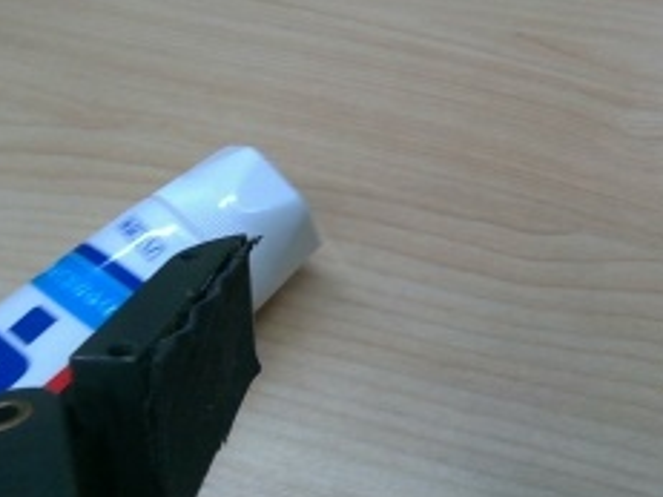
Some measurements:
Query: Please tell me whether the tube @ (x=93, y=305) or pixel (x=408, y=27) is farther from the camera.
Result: pixel (x=408, y=27)
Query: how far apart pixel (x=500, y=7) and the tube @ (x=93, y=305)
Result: 0.200 m
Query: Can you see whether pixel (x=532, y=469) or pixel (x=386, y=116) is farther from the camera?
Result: pixel (x=386, y=116)
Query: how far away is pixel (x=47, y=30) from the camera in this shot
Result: 0.270 m
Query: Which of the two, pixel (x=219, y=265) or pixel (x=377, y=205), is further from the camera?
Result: pixel (x=377, y=205)
